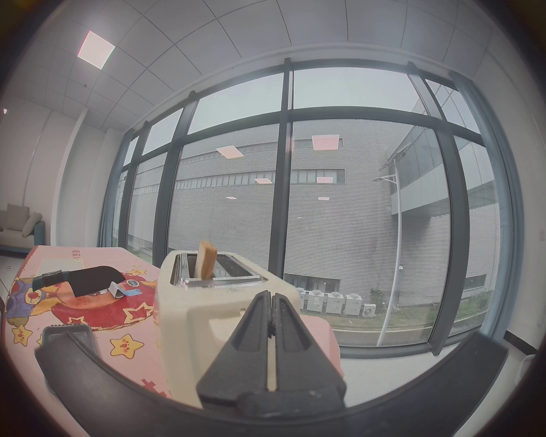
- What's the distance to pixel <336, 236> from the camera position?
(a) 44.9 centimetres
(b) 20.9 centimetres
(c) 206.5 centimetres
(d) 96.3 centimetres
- (d) 96.3 centimetres
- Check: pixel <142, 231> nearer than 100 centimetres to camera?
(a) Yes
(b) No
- (b) No
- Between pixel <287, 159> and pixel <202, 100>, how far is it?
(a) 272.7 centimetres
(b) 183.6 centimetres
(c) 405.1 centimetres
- (b) 183.6 centimetres
